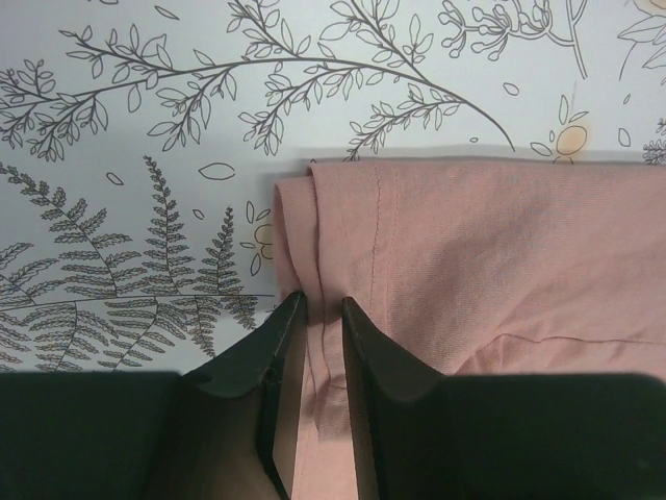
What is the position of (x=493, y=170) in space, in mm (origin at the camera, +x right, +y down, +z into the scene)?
(59, -29, 141)

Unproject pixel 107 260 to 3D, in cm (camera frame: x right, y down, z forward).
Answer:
(-6.9, 0.2, 12.9)

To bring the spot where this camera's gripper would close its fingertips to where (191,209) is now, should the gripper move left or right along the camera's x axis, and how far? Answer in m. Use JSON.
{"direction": "left", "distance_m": 0.041}

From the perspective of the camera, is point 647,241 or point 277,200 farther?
point 647,241

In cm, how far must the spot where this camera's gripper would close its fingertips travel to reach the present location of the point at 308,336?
1.8

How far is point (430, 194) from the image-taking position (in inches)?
5.44

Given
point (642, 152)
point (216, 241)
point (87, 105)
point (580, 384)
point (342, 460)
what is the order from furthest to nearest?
point (342, 460)
point (642, 152)
point (216, 241)
point (87, 105)
point (580, 384)

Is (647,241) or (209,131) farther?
(647,241)

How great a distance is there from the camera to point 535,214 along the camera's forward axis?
0.15 meters

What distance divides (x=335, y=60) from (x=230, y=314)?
9.2 centimetres

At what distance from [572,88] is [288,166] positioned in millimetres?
103

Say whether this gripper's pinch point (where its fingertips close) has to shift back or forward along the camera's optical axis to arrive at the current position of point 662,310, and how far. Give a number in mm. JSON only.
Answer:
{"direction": "forward", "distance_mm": 48}

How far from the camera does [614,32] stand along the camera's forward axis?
13.4cm

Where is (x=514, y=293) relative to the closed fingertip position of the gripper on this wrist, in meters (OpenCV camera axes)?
(0.074, -0.003, 0.006)

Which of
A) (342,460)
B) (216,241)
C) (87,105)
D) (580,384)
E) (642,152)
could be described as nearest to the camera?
(580,384)

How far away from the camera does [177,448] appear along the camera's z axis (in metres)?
0.03

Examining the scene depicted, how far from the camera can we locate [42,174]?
11.3cm

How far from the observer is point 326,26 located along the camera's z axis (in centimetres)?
11.3

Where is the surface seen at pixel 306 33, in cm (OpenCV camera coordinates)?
(-0.5, -6.1, 11.3)

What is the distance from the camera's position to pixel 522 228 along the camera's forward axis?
149 mm

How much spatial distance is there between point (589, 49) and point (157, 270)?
0.16 metres

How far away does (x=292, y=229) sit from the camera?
13.2 cm

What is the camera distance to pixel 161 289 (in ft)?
0.46

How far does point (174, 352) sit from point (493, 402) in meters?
0.14

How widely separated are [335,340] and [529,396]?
0.433ft

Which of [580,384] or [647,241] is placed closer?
[580,384]

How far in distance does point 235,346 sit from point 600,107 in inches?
5.96
